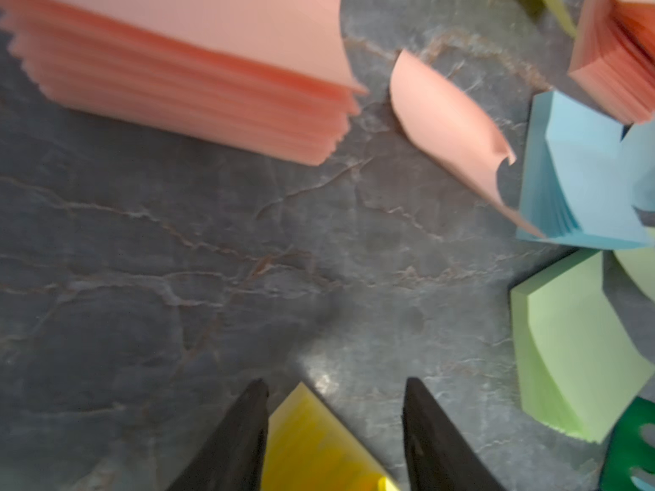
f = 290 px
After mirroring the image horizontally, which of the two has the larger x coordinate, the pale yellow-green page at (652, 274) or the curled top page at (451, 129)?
the curled top page

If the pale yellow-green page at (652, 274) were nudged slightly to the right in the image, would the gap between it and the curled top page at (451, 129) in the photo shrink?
no

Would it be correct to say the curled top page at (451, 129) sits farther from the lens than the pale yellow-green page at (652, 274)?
no

